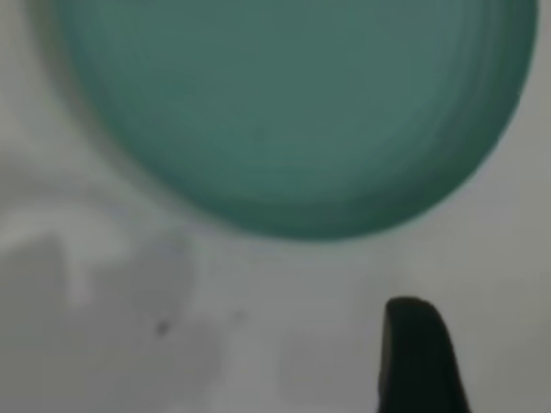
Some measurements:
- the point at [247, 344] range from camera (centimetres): 31.4
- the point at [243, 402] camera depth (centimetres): 31.3
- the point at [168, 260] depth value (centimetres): 30.2
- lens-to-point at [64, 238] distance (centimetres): 28.8
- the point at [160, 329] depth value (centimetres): 30.1
